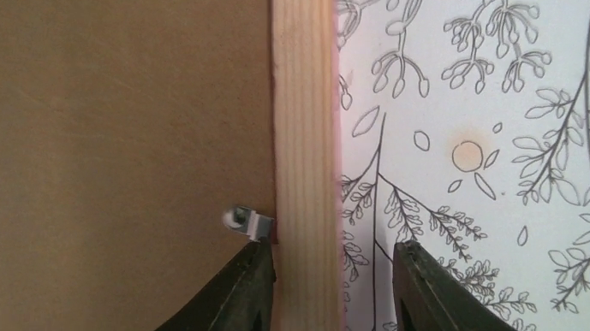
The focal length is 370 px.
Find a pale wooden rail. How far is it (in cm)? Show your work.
Location: (309, 308)
Edges: (275, 129), (333, 128)
Apparent size = √((333 - 275)² + (129 - 128)²) = 58 px
Real size ≈ 1.6 cm
Distance from the camera = focal length · real size / apparent size = 370 · 1.6 / 58 = 10.2 cm
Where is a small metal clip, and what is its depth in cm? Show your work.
Location: (244, 221)
Edges: (224, 212), (270, 233)
Apparent size = √((270 - 224)² + (233 - 212)²) = 51 px
Real size ≈ 1.5 cm
Distance from the camera = focal length · real size / apparent size = 370 · 1.5 / 51 = 10.9 cm
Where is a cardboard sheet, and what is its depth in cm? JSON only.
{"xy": [118, 114], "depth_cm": 11.3}
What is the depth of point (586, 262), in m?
0.104
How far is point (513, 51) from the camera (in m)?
0.106
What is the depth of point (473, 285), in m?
0.108
